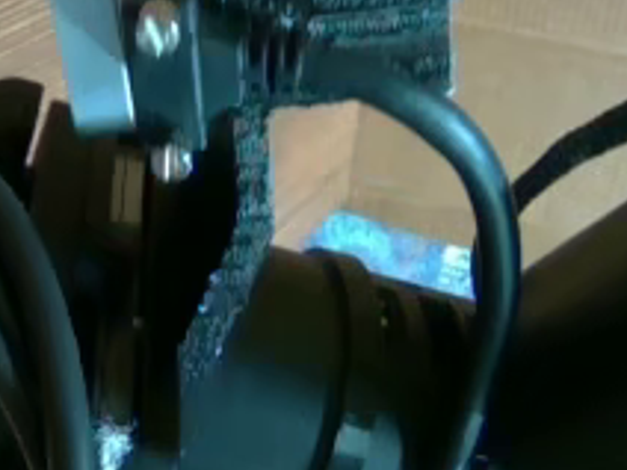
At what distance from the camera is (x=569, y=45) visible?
0.85 metres

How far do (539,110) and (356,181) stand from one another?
19.2cm

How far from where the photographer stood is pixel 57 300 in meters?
0.09

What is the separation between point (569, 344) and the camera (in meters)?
0.15

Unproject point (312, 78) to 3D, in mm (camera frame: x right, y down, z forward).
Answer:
(-1, -20, 125)

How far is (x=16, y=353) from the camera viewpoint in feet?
0.30

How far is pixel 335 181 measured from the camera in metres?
0.94

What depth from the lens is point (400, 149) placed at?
37.67 inches

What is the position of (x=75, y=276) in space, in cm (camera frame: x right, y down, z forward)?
(-3.8, 0.7, 14.9)

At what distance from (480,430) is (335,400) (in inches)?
0.94

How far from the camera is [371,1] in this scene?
0.401 ft

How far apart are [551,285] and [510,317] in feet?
0.04

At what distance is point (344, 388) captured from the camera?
169mm

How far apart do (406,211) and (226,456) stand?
0.83 meters

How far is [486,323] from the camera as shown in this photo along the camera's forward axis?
156 mm

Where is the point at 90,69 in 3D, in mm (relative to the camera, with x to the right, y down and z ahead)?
(-29, -22, 123)

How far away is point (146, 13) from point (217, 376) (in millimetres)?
66
